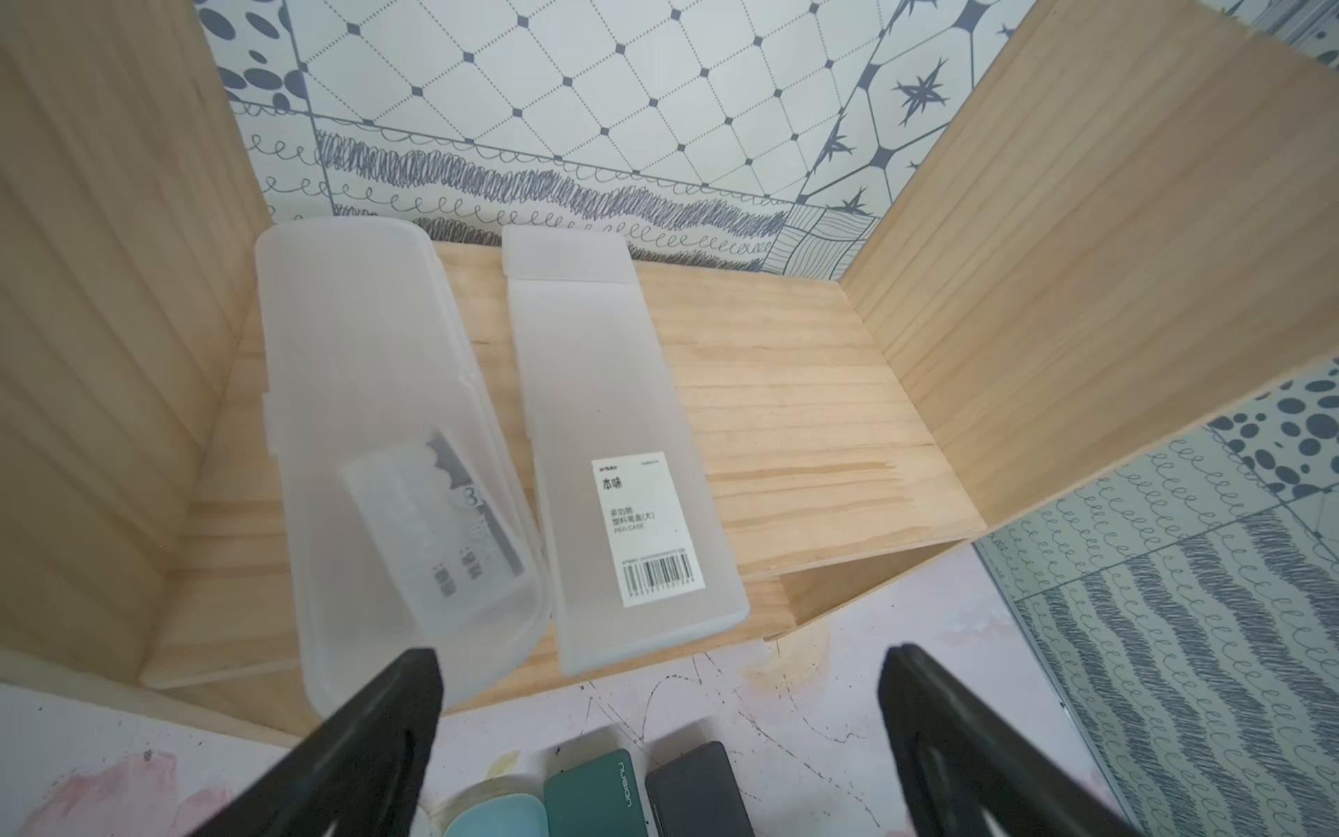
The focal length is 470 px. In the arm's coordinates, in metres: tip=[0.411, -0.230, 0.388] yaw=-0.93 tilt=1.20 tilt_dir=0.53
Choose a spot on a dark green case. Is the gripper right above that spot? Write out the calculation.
Dark green case: at (593, 800)
Spot straight below the gripper: (530, 796)
Gap right in the picture ≈ 0.046 m
Gap up in the picture ≈ -0.002 m
Picture right, in the arm's axes = (cos(yaw), sin(yaw)) = (cos(-0.93), sin(-0.93)) = (0.598, -0.802)
Picture up, in the arm's axes = (-sin(yaw), cos(yaw)) = (0.802, 0.598)
Move = gap right * picture right + gap up * picture up = 0.046 * (0.598, -0.802) + (-0.002) * (0.802, 0.598) = (0.026, -0.038) m
New position = tip + move = (0.411, -0.230) + (0.026, -0.038) = (0.437, -0.268) m
Length of the move = sqrt(0.026^2 + (-0.038)^2) = 0.046 m
Lined up (within 0.02 m)? 0.046 >= 0.02, so no
